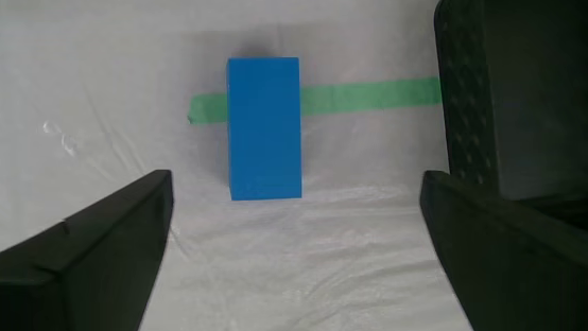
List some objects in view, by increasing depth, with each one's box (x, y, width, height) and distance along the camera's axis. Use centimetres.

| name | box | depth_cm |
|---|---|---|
| blue rectangular box | [227, 57, 75, 144] | 23.3 |
| green tape strip | [188, 77, 254, 47] | 26.8 |

